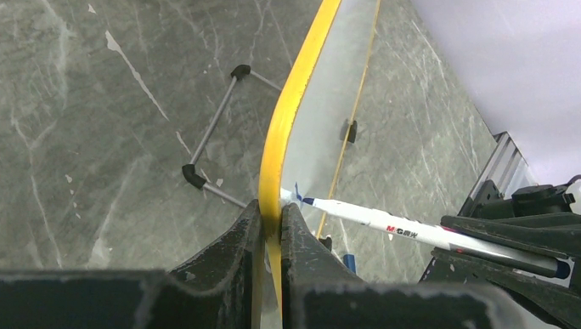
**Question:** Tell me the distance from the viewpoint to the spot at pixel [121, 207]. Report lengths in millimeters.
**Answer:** Approximately 300 mm.

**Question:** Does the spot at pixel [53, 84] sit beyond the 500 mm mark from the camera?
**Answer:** No.

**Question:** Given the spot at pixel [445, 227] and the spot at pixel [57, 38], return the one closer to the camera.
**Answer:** The spot at pixel [445, 227].

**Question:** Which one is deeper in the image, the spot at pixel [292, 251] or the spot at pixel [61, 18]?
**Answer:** The spot at pixel [61, 18].

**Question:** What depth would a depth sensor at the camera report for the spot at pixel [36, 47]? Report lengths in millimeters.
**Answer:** Approximately 299 mm.

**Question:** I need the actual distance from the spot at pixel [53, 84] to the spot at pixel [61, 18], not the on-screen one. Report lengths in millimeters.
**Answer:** Approximately 66 mm.

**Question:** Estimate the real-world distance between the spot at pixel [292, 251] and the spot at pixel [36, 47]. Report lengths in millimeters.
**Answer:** Approximately 317 mm.

